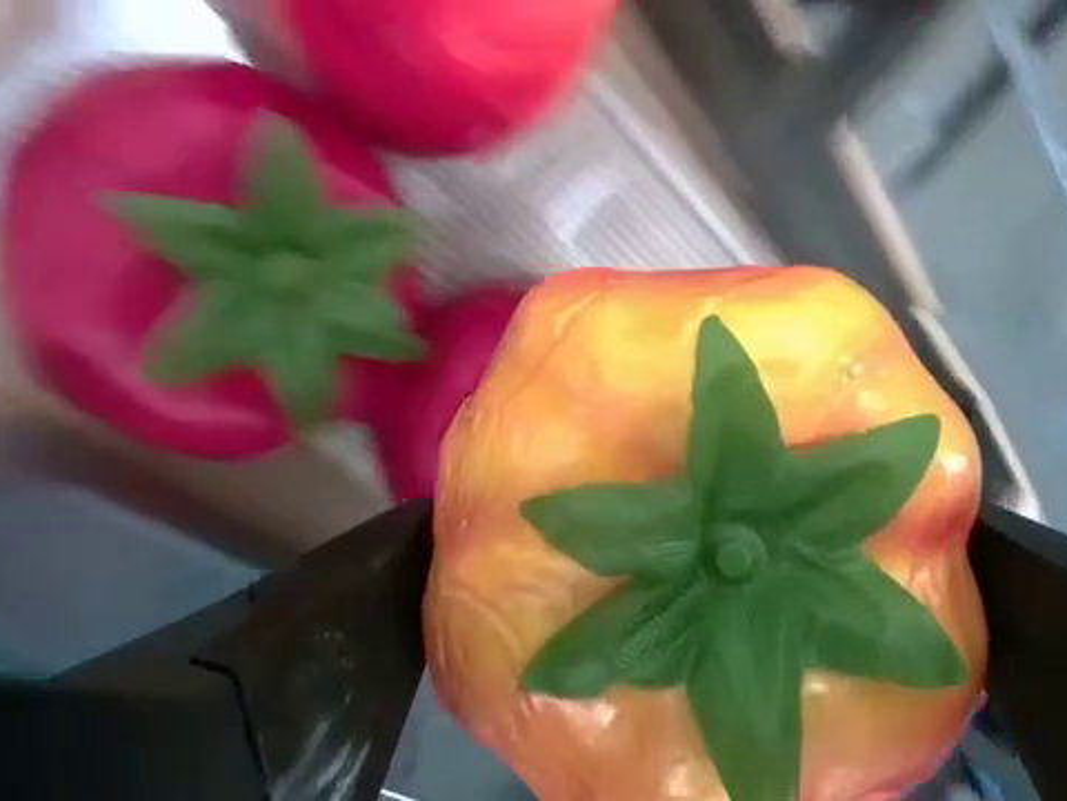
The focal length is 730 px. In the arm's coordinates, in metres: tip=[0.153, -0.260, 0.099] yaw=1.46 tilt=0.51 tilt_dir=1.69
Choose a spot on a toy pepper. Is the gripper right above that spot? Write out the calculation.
Toy pepper: pixel (707, 626)
Spot straight below the gripper: (695, 528)
Gap right in the image: about -0.015 m
Gap up in the image: about 0.003 m
Image right, in the arm's axes = (cos(yaw), sin(yaw)) = (cos(1.46), sin(1.46)) = (0.111, 0.994)
Image up, in the arm's axes = (-sin(yaw), cos(yaw)) = (-0.994, 0.111)
Move = gap right * image right + gap up * image up = -0.015 * (0.111, 0.994) + 0.003 * (-0.994, 0.111) = (-0.005, -0.015) m
New position = tip + move = (0.153, -0.260) + (-0.005, -0.015) = (0.148, -0.275) m
Distance to move = sqrt((-0.005)^2 + (-0.015)^2) = 0.016 m
Lined up (within 0.02 m)? 0.016 < 0.02, so yes
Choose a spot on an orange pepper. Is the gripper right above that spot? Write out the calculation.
Orange pepper: pixel (574, 419)
Spot straight below the gripper: (695, 528)
Gap right in the image: about -0.024 m
Gap up in the image: about 0.023 m
Image right, in the arm's axes = (cos(yaw), sin(yaw)) = (cos(1.46), sin(1.46)) = (0.111, 0.994)
Image up, in the arm's axes = (-sin(yaw), cos(yaw)) = (-0.994, 0.111)
Move = gap right * image right + gap up * image up = -0.024 * (0.111, 0.994) + 0.023 * (-0.994, 0.111) = (-0.026, -0.021) m
New position = tip + move = (0.153, -0.260) + (-0.026, -0.021) = (0.127, -0.281) m
Distance to move = sqrt((-0.026)^2 + (-0.021)^2) = 0.033 m
Lined up (within 0.02 m)? 0.033 >= 0.02, so no
